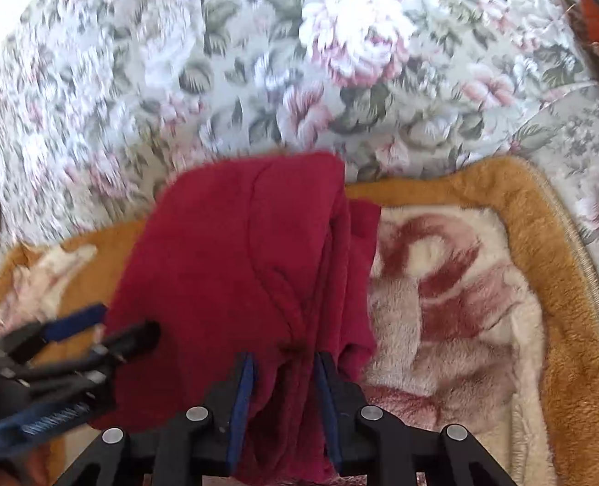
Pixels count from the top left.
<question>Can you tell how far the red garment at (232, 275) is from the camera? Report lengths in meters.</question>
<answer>0.155 meters</answer>
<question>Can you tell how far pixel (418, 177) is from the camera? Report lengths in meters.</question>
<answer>0.286 meters</answer>
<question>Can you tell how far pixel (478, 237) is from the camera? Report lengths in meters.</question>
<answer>0.200 meters</answer>
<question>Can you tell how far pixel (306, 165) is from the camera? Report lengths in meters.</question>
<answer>0.206 meters</answer>
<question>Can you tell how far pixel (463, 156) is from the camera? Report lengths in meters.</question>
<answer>0.261 meters</answer>
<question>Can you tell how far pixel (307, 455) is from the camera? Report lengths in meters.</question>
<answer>0.105 meters</answer>
